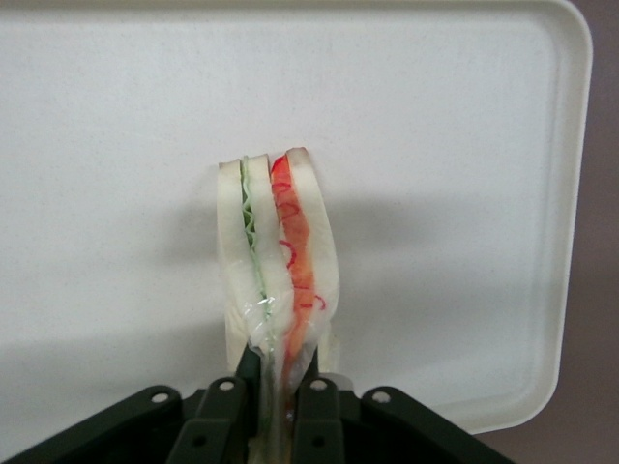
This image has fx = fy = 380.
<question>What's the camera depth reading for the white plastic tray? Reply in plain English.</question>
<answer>Looking through the camera, the white plastic tray is about 21.8 centimetres away.</answer>
